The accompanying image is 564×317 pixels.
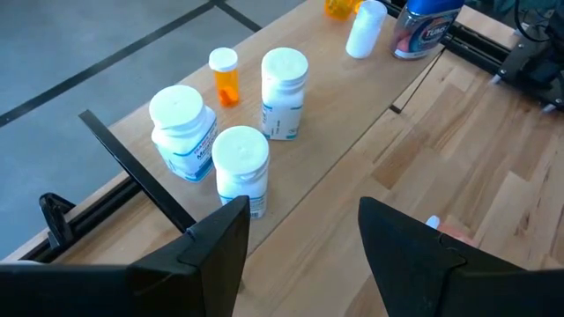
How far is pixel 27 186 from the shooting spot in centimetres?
129.7

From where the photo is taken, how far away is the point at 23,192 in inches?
50.50

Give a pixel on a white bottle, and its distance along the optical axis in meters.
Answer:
(365, 28), 0.330 meters

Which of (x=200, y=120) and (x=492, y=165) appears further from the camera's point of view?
(x=492, y=165)

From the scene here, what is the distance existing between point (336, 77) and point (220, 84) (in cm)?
14.3

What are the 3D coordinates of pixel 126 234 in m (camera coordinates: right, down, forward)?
(-0.217, 0.102, 0.391)

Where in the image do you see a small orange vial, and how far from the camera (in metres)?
(224,75), 0.276 metres

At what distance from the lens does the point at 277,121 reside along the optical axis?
271 mm

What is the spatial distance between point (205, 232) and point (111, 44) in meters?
2.044

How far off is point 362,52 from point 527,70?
1.389 feet

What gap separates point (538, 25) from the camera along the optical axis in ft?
1.773

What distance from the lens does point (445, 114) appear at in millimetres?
527

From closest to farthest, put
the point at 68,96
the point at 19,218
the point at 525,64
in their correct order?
the point at 525,64 < the point at 19,218 < the point at 68,96

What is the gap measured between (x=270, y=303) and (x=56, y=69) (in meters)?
1.905

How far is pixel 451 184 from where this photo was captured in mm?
457

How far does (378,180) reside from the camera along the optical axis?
0.453 metres

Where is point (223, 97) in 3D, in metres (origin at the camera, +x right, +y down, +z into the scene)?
(-0.065, -0.069, 0.308)

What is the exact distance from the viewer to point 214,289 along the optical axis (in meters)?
0.066

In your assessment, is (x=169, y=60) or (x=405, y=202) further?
(x=169, y=60)
